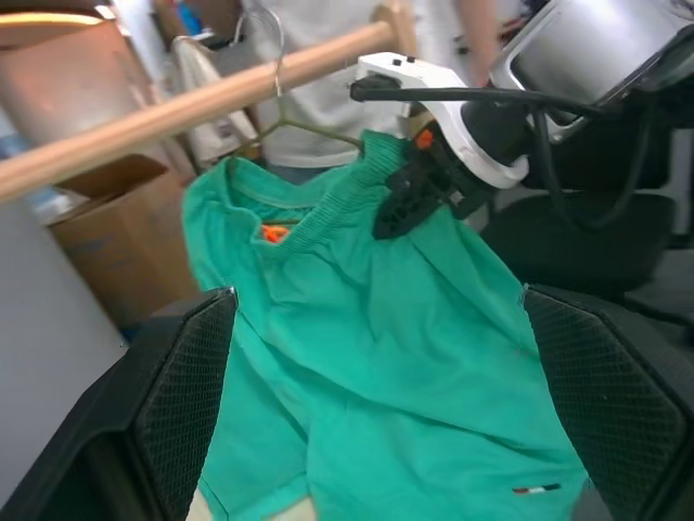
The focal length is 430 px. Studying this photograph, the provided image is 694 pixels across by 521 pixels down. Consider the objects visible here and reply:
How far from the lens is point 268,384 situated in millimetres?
326

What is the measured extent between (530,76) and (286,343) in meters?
0.242

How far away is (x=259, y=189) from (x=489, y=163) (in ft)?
0.634

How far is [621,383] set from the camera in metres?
0.069

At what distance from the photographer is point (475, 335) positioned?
0.314m

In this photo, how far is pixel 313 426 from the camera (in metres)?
0.313

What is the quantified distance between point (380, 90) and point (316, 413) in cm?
22.8

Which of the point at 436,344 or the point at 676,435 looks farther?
the point at 436,344

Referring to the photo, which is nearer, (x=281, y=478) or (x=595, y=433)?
(x=595, y=433)

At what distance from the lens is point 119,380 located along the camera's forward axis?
6.5cm

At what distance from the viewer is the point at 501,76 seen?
0.227 m

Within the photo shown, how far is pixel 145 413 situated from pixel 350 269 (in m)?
0.272

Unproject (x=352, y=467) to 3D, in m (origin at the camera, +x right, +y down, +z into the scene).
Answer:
(0.004, 0.141, 0.289)

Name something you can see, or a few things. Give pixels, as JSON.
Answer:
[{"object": "hanger", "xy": [283, 121]}]

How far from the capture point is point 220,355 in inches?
3.66

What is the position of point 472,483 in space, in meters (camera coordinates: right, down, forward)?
(0.082, 0.146, 0.276)

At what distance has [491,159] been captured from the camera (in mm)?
247

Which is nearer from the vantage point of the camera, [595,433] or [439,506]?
[595,433]
